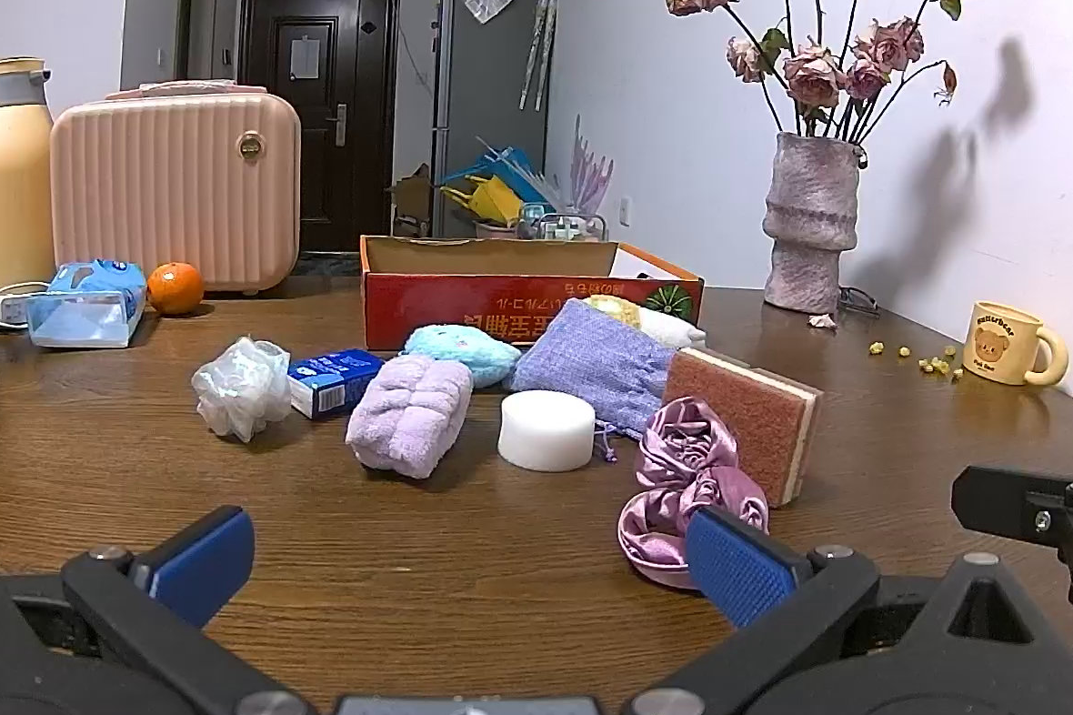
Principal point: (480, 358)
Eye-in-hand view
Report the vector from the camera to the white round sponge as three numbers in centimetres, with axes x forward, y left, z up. 40.9, -4.6, -5.1
